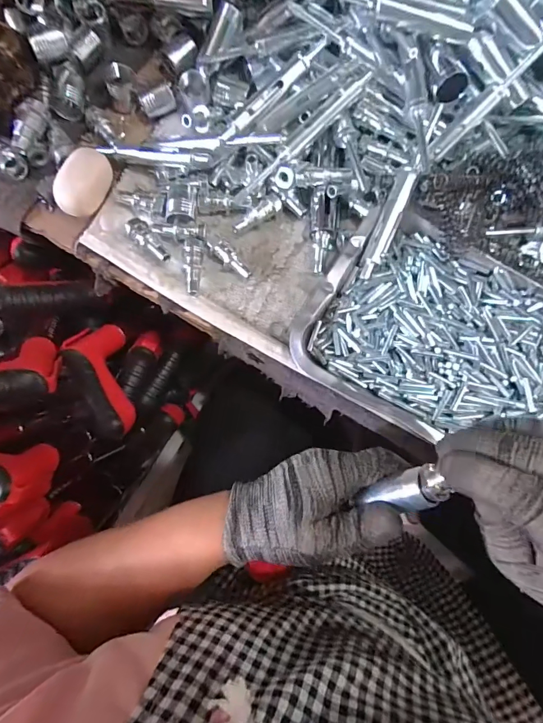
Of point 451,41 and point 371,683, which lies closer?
point 371,683

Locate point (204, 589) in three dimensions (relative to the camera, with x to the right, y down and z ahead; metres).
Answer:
(-0.070, 0.239, 0.424)

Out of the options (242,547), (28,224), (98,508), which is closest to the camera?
(242,547)

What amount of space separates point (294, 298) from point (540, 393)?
0.729ft

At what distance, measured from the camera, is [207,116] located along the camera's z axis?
396 millimetres

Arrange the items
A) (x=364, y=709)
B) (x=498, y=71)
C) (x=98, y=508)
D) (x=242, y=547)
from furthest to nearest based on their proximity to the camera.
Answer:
(x=98, y=508), (x=498, y=71), (x=242, y=547), (x=364, y=709)

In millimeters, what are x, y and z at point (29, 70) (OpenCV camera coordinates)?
(-234, -282, 392)

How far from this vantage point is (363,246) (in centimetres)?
35.8

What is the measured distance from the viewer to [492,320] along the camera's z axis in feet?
1.110

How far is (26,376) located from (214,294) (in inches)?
7.03

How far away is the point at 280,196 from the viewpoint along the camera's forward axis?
1.274ft

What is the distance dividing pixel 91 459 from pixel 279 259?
34.1cm

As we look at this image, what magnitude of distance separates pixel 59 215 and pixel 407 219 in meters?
0.336

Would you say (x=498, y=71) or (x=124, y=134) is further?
(x=124, y=134)

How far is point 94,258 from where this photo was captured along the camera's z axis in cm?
39.0

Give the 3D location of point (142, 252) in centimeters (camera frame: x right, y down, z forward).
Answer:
(-12.2, -10.4, 38.5)

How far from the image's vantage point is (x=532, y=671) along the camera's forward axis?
0.781 m

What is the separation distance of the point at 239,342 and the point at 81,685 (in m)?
0.255

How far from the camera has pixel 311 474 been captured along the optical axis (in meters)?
0.274

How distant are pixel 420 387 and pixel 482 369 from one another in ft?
0.179

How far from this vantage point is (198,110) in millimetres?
396

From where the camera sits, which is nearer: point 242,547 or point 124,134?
point 242,547

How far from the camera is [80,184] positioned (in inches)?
14.62
